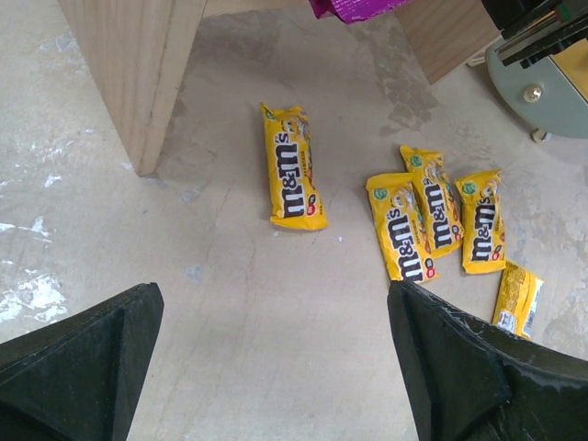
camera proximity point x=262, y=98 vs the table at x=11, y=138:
the table at x=11, y=138
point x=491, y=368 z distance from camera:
7.5 centimeters
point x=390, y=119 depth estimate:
46.9 centimeters
